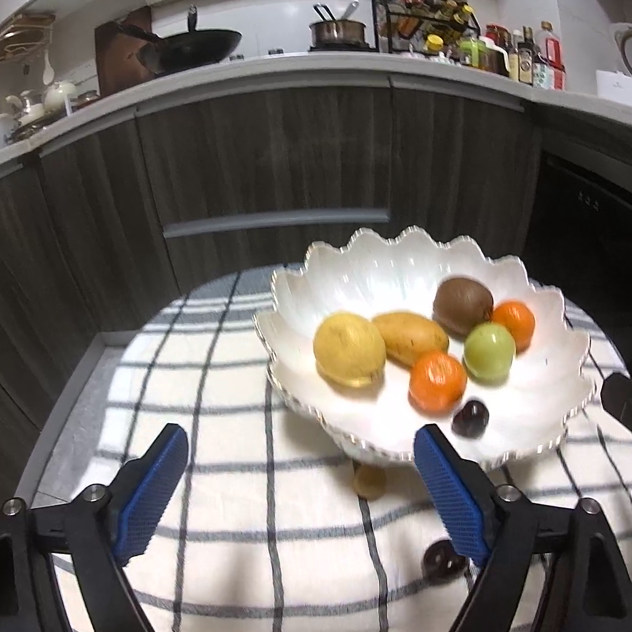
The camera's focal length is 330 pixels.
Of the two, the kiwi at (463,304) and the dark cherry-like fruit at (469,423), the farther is the kiwi.
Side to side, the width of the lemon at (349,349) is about 5.8 cm.
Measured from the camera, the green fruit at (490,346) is 23.5 cm away.
